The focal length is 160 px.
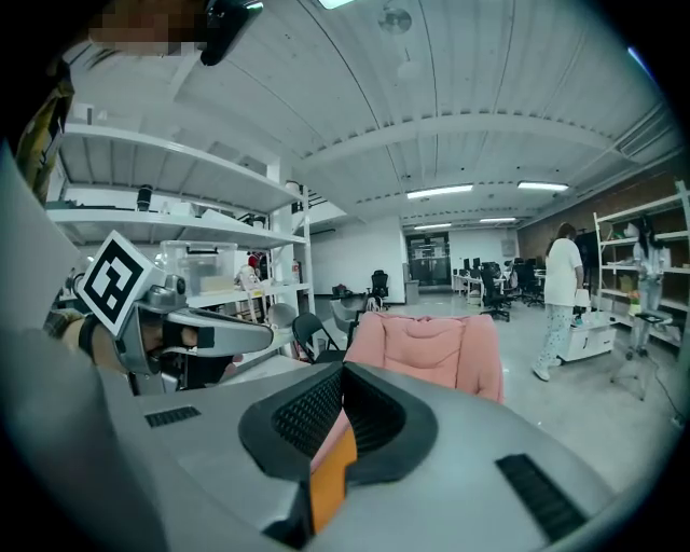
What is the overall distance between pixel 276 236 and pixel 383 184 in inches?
111.43

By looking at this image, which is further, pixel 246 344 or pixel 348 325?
pixel 348 325

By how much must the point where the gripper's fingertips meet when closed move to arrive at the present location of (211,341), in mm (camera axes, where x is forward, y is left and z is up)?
(5, 109, 0)

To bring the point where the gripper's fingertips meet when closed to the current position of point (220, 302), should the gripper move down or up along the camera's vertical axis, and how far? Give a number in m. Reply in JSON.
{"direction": "down", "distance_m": 0.069}

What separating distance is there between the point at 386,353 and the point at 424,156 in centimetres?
288.1

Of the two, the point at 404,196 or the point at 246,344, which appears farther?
the point at 404,196

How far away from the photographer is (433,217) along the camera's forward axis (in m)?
4.774

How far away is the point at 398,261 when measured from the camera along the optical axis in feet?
15.418

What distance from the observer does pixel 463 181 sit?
2.687 m

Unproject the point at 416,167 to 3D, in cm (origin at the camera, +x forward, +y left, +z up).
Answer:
(240.0, -125.4, 200.0)

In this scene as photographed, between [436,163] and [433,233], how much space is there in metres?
3.159

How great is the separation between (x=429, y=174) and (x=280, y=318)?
11.283 feet

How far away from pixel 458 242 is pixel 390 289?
287.2 centimetres

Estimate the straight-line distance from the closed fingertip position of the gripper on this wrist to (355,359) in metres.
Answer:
0.658

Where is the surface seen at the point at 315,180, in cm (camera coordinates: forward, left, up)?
(255.0, 53.5, 174.8)

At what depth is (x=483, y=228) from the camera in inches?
171.45

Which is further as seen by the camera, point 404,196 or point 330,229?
point 330,229

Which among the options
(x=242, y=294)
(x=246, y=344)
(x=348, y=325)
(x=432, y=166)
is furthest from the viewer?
(x=432, y=166)

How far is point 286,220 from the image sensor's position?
1.813 m

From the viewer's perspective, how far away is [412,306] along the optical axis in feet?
14.327

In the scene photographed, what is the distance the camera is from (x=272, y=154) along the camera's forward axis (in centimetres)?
161.0

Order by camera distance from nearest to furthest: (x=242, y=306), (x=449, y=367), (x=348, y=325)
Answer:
(x=449, y=367) → (x=348, y=325) → (x=242, y=306)

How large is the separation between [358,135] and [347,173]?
2.976 ft

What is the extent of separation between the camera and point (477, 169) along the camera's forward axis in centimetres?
218.3

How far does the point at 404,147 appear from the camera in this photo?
74.80 inches

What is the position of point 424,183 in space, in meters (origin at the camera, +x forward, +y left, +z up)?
(2.803, -1.581, 1.951)

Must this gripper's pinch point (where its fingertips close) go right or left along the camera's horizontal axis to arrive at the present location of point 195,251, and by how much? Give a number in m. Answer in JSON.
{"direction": "left", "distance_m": 0.752}
